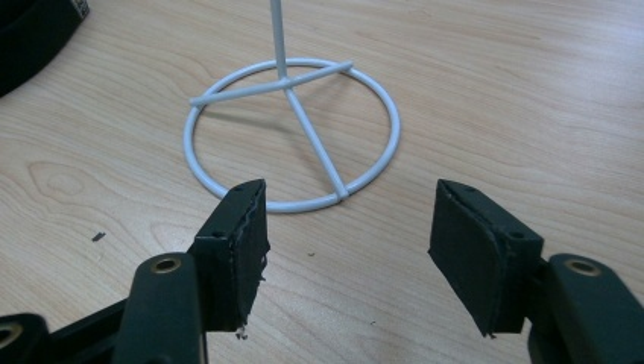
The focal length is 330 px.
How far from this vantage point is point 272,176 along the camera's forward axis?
18.8cm

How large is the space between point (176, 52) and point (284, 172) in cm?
15.9

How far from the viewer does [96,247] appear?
0.535ft

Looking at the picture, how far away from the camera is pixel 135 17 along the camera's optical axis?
0.306 meters

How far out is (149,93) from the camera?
0.237m

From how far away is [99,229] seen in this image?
169 millimetres

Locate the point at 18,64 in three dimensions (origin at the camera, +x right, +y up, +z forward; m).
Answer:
(-0.220, 0.085, 0.239)

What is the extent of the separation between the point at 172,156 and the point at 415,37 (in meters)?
0.213

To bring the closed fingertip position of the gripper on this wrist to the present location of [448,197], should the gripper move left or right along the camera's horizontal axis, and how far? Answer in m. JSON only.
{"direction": "right", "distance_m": 0.026}

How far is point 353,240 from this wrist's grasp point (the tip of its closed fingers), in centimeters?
5.6

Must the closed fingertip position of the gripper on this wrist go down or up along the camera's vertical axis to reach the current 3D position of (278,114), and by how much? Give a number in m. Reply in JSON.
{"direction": "up", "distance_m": 0.051}

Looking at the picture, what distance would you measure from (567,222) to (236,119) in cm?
19.8

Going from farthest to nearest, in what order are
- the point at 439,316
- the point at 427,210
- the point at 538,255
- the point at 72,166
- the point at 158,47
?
the point at 158,47, the point at 72,166, the point at 427,210, the point at 439,316, the point at 538,255

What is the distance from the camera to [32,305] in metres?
0.146

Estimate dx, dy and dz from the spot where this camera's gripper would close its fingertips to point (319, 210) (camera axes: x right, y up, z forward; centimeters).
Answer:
(-1.0, -0.8, 6.1)

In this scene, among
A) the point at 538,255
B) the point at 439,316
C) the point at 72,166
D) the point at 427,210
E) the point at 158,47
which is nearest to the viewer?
the point at 538,255

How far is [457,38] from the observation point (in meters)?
0.272

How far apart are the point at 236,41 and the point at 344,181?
0.559 ft

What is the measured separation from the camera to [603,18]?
0.287 metres

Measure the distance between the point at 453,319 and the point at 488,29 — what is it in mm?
251

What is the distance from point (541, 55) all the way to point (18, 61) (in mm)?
392

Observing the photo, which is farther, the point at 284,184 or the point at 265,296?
the point at 284,184

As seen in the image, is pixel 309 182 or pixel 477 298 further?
pixel 309 182

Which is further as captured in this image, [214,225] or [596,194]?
[596,194]

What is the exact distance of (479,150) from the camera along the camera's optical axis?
19.7 cm

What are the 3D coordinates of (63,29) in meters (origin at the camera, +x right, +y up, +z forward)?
(-0.214, 0.126, 0.272)

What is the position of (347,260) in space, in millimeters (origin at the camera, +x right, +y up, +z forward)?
(12, -37, 157)
